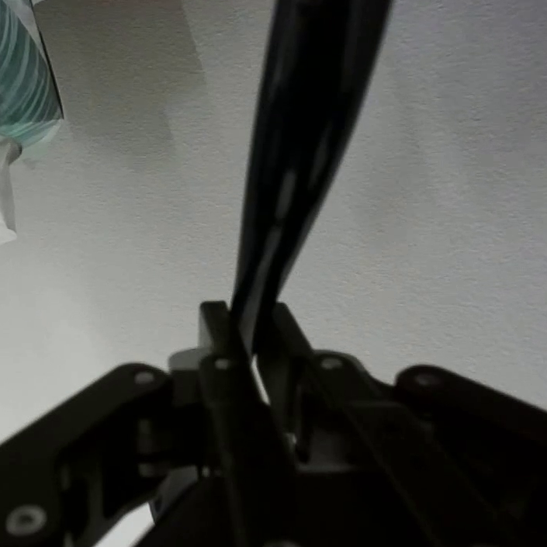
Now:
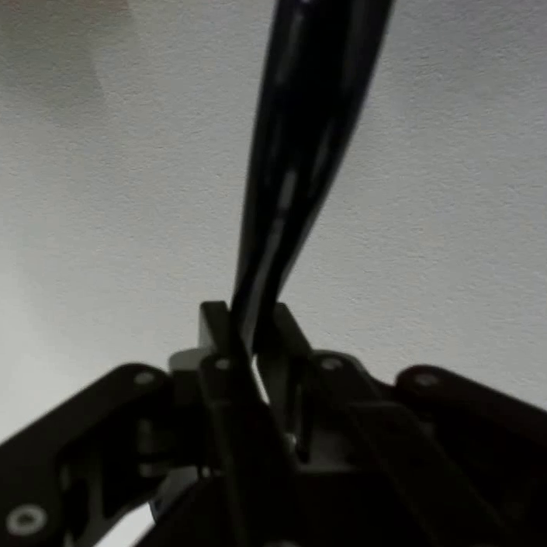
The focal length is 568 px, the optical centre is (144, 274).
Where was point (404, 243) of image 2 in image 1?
[457, 292]
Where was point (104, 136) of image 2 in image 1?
[173, 181]
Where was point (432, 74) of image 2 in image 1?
[484, 134]
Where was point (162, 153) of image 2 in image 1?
[225, 198]
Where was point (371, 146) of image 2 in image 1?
[424, 199]
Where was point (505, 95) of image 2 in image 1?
out of view
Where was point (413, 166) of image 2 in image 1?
[466, 219]
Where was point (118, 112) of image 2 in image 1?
[187, 161]
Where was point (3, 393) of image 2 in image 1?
hidden
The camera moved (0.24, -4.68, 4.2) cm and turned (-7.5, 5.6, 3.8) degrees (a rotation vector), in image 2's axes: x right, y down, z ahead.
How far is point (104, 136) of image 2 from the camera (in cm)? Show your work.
Match in image 1: (173, 181)
Lens distortion: small
Without the rotation = (173, 181) rotated by (7.5, -5.6, -3.8) degrees = (108, 103)
Disparity in y = 103 − 136 = -33 px
Pixels from centre = 103 − 274 = -171 px
Depth = (focal length × move down − pixels from centre × move ahead) ÷ disparity = (568 × (-4.68) − (-171) × 4.2) ÷ (-33) = (-2658.24 − (-718.2)) ÷ (-33) = -1940.04 ÷ (-33) = 58.8 cm
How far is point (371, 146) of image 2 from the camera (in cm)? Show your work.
Match in image 1: (424, 199)
Lens distortion: small
Without the rotation = (424, 199) rotated by (7.5, -5.6, -3.8) degrees = (357, 110)
Disparity in y = 110 − 146 = -36 px
Pixels from centre = 110 − 274 = -164 px
Depth = (focal length × move down − pixels from centre × move ahead) ÷ disparity = (568 × (-4.68) − (-164) × 4.2) ÷ (-36) = (-2658.24 − (-688.8)) ÷ (-36) = -1969.44 ÷ (-36) = 54.7 cm
